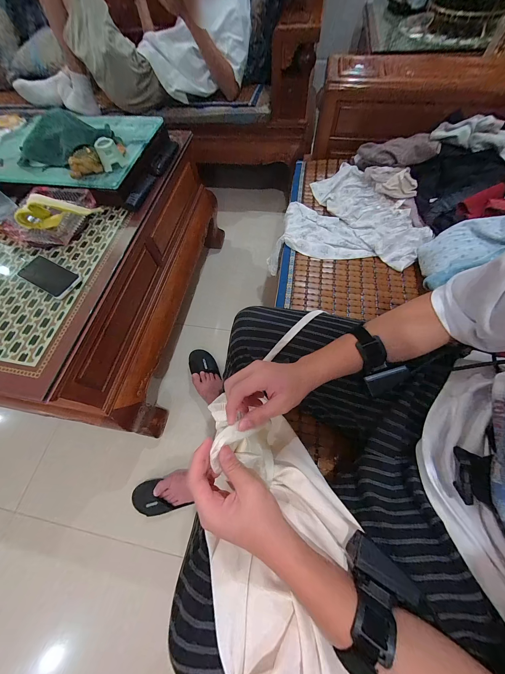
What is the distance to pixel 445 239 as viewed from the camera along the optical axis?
54.1 centimetres

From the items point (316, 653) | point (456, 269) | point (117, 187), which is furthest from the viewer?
point (117, 187)

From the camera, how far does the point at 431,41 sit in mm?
786

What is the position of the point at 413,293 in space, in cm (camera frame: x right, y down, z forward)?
(39.1, -10.5, 57.7)

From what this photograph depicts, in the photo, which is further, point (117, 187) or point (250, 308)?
point (117, 187)

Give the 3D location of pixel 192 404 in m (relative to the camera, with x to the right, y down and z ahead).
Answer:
(-0.246, 0.273, 0.964)

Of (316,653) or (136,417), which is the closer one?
(316,653)

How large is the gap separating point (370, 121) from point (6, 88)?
1.72m

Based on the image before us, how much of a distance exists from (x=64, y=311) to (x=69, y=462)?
0.72m

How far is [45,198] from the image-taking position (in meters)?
0.58

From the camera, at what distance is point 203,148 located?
115.8cm

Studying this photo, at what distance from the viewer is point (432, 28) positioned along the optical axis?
0.78m

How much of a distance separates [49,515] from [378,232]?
4.499 ft

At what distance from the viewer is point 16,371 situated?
18.83 inches

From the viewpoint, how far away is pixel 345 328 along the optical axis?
43.2 cm

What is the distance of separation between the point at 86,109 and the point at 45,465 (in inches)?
62.53

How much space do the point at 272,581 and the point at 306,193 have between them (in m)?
0.90

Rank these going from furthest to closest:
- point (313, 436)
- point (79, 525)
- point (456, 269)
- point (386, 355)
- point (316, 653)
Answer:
1. point (79, 525)
2. point (456, 269)
3. point (313, 436)
4. point (386, 355)
5. point (316, 653)

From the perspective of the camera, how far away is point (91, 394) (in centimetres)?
58.7

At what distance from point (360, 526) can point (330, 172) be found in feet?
3.04

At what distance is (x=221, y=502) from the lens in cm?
26.1

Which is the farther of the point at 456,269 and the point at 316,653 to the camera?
the point at 456,269

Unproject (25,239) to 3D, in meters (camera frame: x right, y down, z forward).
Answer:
(-0.596, -0.255, 0.623)
